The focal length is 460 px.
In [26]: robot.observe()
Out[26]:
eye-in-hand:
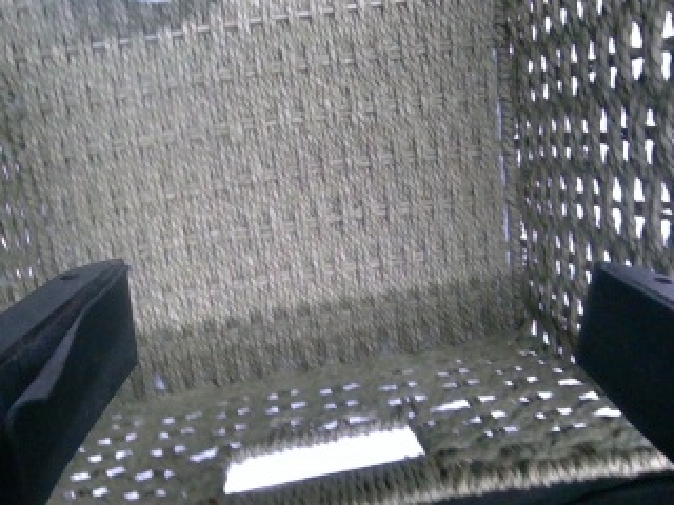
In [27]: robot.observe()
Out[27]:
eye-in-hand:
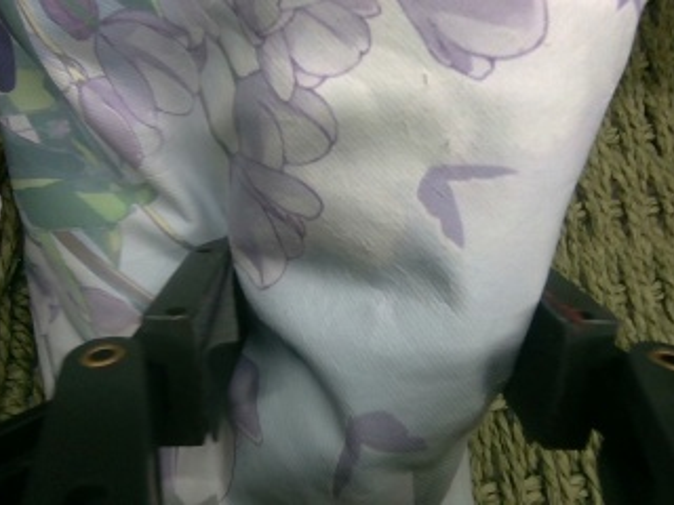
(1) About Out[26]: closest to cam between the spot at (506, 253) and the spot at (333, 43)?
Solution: the spot at (333, 43)
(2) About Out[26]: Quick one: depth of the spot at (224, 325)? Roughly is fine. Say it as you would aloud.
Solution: twenty-five centimetres
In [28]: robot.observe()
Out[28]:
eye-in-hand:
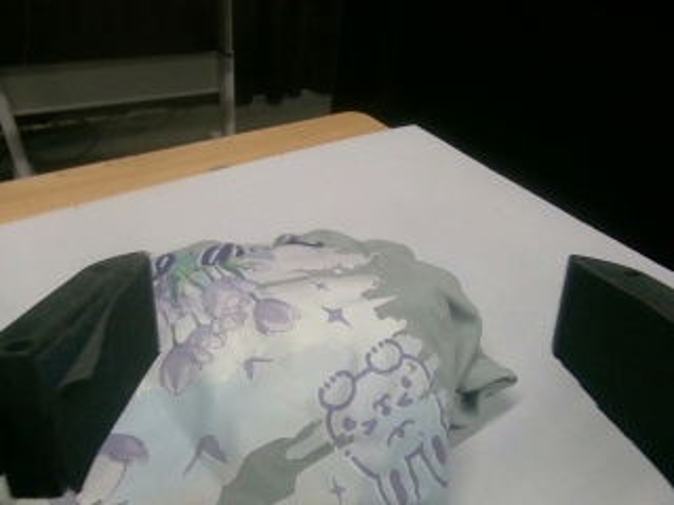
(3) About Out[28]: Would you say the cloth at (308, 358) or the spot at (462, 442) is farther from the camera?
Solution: the spot at (462, 442)
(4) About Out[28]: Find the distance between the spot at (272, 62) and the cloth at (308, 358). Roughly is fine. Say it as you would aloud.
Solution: two hundred twenty-seven centimetres
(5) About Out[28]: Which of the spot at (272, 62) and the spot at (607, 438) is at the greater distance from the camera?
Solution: the spot at (272, 62)
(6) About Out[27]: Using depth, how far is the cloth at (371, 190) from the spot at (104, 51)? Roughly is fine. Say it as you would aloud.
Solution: six centimetres
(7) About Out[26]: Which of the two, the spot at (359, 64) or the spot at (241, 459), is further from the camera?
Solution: the spot at (359, 64)
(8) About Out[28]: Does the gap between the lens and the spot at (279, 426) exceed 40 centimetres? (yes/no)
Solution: no
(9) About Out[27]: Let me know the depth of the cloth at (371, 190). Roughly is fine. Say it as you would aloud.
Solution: six centimetres
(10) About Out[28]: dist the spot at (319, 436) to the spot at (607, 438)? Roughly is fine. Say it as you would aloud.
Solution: eighteen centimetres
